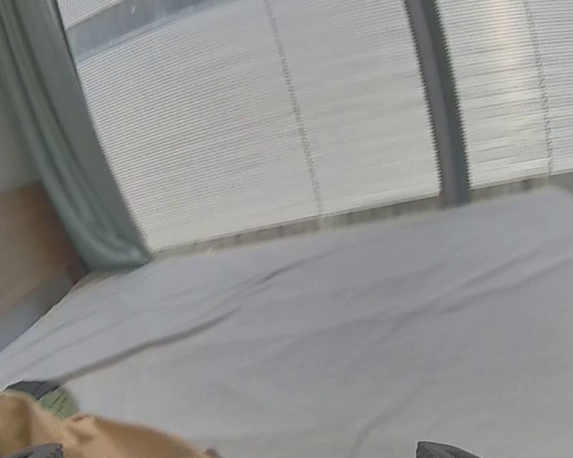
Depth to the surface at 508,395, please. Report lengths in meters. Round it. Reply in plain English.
The camera sees the surface at 508,395 at a depth of 0.5m.
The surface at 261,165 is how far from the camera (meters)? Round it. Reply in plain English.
Measured from the camera, the surface at 261,165 is 1.5m away.
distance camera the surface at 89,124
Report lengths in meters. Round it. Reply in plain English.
Looking through the camera, the surface at 89,124 is about 1.4m away.
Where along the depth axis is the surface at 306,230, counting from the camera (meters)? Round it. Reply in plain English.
Along the camera's viewing axis, the surface at 306,230 is 1.6m out.
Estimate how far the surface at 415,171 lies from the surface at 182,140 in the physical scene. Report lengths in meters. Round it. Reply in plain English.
The surface at 415,171 lies at a distance from the surface at 182,140 of about 0.9m.
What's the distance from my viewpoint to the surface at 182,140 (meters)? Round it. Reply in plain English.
The distance from the camera to the surface at 182,140 comes out to 1.5m.
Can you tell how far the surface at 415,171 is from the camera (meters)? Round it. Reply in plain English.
Along the camera's viewing axis, the surface at 415,171 is 1.5m out.
